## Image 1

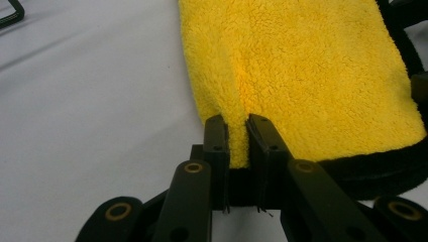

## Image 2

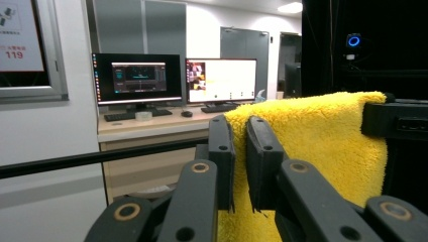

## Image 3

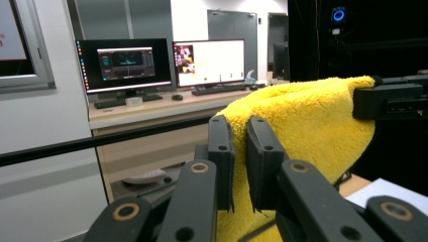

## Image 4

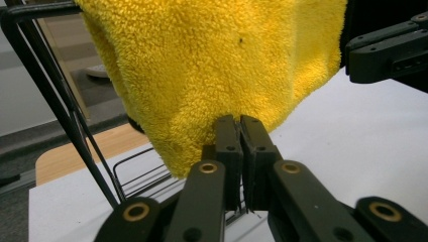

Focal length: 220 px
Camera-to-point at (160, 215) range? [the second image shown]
2.6 inches
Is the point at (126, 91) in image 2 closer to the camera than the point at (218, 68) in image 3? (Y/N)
Y
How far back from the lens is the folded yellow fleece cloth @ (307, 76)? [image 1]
4.2 inches
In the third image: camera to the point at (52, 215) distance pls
45.5 inches
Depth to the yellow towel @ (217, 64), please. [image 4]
4.4 inches
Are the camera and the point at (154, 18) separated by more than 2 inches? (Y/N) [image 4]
Y
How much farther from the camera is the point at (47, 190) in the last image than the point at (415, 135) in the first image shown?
8.6 inches
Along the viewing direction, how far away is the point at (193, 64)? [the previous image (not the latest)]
69.0 inches
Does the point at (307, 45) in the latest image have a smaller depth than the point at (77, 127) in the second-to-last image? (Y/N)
Y
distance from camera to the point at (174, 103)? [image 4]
4.4 inches
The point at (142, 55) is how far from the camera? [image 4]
3.7 inches
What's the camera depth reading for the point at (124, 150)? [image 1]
4.3 inches
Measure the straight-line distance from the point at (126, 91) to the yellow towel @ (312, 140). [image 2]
62.7 inches
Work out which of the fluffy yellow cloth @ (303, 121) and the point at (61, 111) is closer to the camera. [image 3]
the fluffy yellow cloth @ (303, 121)
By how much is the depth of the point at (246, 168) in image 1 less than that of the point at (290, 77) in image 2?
89.6 inches
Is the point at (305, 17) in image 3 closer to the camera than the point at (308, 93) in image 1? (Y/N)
N
